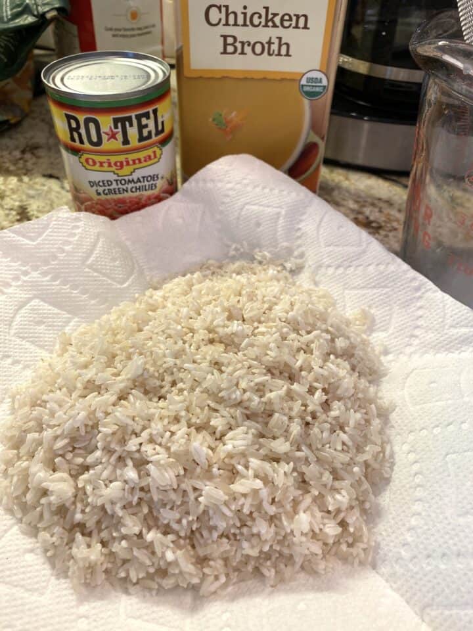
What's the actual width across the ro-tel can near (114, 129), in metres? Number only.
0.063
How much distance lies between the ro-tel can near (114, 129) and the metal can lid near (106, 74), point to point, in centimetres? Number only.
3.9
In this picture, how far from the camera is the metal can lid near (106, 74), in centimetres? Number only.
47.3
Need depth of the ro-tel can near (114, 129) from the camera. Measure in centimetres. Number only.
45.6
